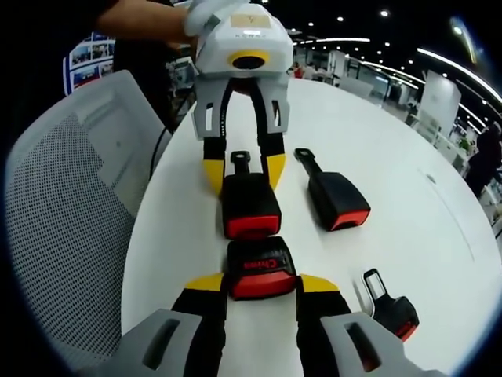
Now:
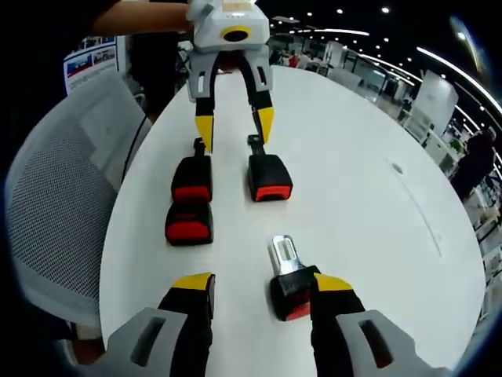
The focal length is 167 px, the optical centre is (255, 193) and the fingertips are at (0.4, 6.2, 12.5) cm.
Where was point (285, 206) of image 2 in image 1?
[359, 232]
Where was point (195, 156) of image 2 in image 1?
[237, 174]
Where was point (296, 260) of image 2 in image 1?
[385, 294]
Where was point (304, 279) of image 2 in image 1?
[401, 311]
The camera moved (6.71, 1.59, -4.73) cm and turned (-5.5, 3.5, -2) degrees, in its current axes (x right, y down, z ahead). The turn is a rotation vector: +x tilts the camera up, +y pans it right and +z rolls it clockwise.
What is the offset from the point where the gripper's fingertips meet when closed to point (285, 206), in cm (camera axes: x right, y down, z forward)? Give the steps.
Match in image 1: (359, 232)
Lens distortion: too large to triangulate
Depth: about 21.9 cm
Right of the camera = (x - centre x) * depth / focal length = (285 - 255) * 21.9 / 167 = 3.9 cm
Down from the camera = (y - centre y) * depth / focal length = (206 - 193) * 21.9 / 167 = 1.7 cm
Offset = (right, down, depth) - fingertips = (3.9, 1.7, 21.9) - (0.4, 6.2, 12.5) = (3.5, -4.5, 9.4) cm
Between the fingers? no
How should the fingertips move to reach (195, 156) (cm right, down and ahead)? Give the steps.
Match in image 1: (237, 174)
Lens distortion: too large to triangulate
Depth: about 22.8 cm
Right of the camera: about -8.7 cm
Down from the camera: about -5.4 cm
Offset = (right, down, depth) - fingertips = (-8.7, -5.4, 22.8) - (0.4, 6.2, 12.5) = (-9.1, -11.6, 10.3) cm
Between the fingers? no
